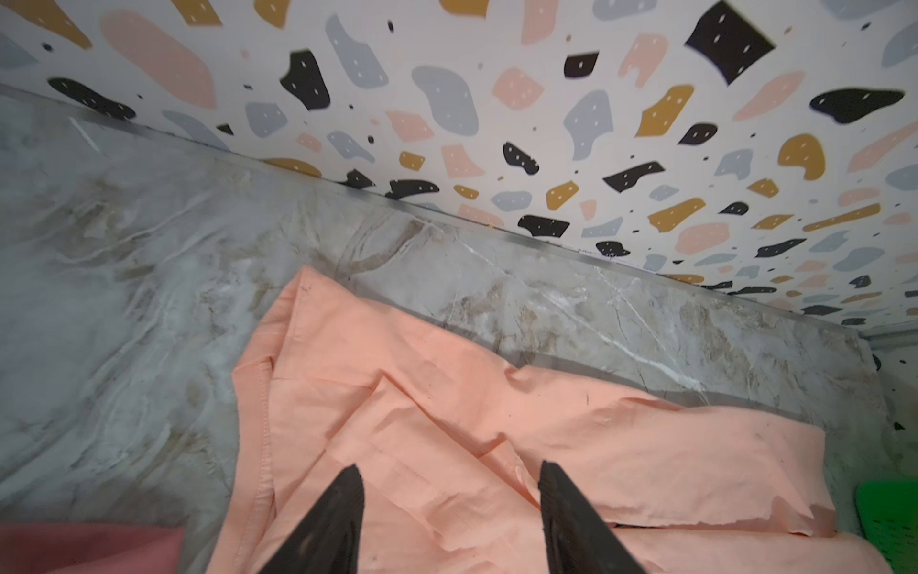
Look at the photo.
- What's the camera's distance to the cloth seen at (365, 387), in millimeters? Leave out the unit.
= 256
